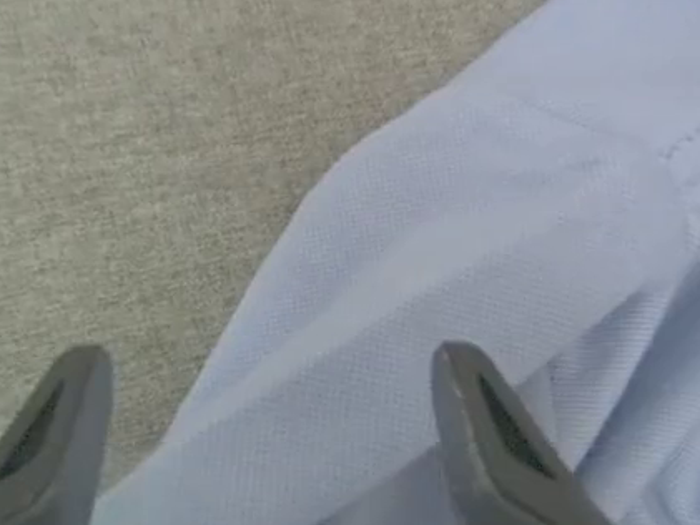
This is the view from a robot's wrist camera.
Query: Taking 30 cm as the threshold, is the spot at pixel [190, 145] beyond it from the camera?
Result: nope
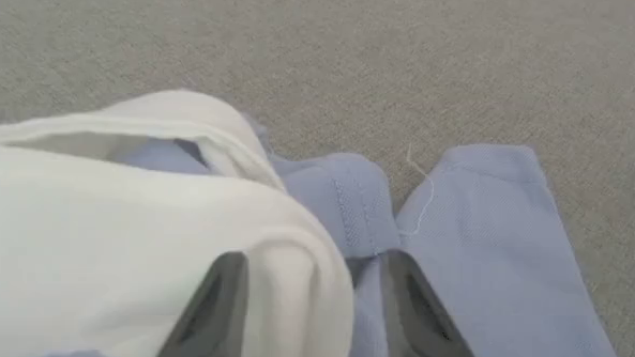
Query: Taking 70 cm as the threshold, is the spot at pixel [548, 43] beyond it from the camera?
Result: nope
